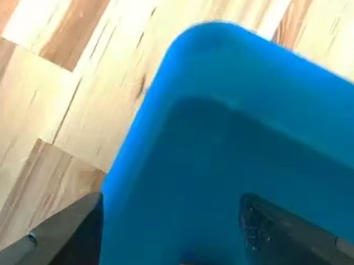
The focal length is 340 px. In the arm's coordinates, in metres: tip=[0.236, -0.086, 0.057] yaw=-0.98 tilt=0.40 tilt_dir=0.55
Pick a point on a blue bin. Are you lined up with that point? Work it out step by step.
Blue bin: at (311, 138)
Spot straight below the gripper: (163, 194)
Offset right in the picture ≈ 0.080 m
Offset up in the picture ≈ 0.029 m
Picture right, in the arm's axes = (cos(yaw), sin(yaw)) = (cos(-0.98), sin(-0.98)) = (0.557, -0.830)
Picture up, in the arm's axes = (-sin(yaw), cos(yaw)) = (0.830, 0.557)
Move = offset right * picture right + offset up * picture up = 0.080 * (0.557, -0.830) + 0.029 * (0.830, 0.557) = (0.069, -0.050) m
Target = tip + move = (0.236, -0.086) + (0.069, -0.050) = (0.305, -0.136) m
Distance to move = sqrt(0.069^2 + (-0.050)^2) = 0.085 m
Lined up (within 0.02 m)? 0.085 >= 0.02, so no
